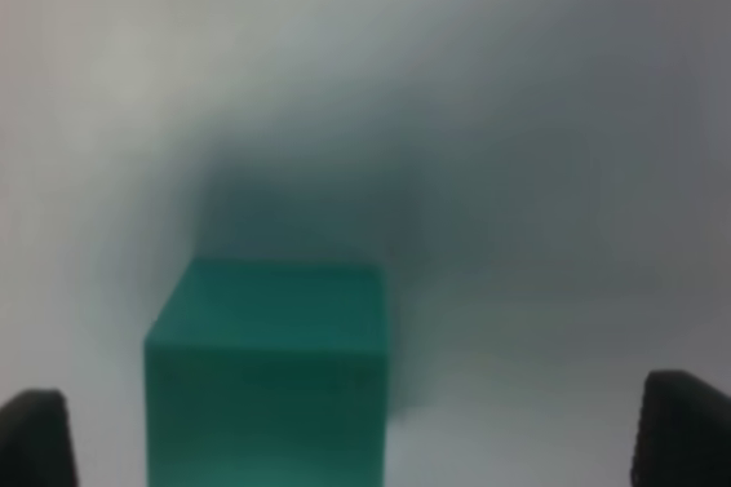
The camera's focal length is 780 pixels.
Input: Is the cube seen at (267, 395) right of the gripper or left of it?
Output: left
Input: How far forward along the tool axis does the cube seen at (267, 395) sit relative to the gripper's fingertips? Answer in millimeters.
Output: 11
